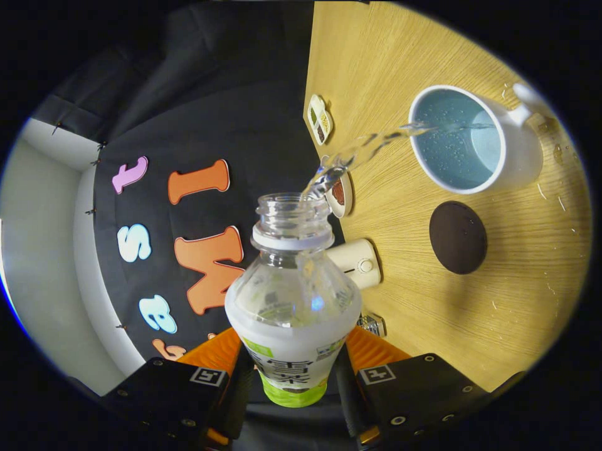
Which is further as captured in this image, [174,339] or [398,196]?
[174,339]

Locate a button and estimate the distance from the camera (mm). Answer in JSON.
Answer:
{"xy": [366, 265], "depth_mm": 376}

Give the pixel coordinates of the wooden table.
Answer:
(514,300)

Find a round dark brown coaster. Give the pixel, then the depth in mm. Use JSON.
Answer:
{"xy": [458, 237], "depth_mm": 189}

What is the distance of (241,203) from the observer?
73.1 centimetres

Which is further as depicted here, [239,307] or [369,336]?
[369,336]

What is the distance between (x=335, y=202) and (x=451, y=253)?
1.314ft

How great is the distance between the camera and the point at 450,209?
0.193 m

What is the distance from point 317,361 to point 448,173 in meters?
0.148

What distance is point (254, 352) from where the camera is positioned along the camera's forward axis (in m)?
0.079

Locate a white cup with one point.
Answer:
[473, 140]

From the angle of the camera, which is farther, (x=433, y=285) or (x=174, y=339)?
(x=174, y=339)

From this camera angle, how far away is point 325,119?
46.8 centimetres

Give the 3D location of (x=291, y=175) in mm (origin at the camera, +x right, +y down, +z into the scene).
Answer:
(-35, -216, 746)

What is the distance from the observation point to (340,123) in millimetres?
416

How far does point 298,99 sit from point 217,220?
2.394 feet

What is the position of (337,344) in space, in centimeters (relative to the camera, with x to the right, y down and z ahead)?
(1.7, 6.1, 7.7)

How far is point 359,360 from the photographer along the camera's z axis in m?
0.080

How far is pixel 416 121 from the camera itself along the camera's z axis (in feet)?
0.360

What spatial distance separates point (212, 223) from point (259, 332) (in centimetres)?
72.6

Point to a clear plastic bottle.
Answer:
[293,294]

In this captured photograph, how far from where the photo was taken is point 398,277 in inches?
13.46
